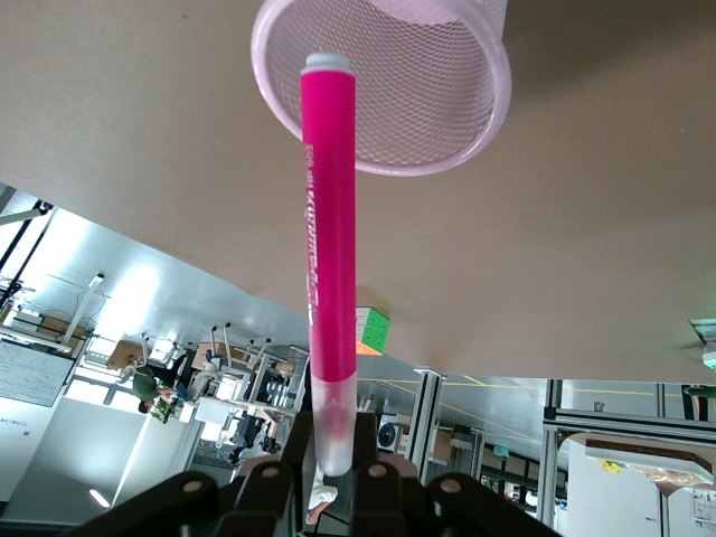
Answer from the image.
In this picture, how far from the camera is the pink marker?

12 centimeters.

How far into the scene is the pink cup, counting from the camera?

17 centimeters.

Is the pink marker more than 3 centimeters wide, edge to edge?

No.

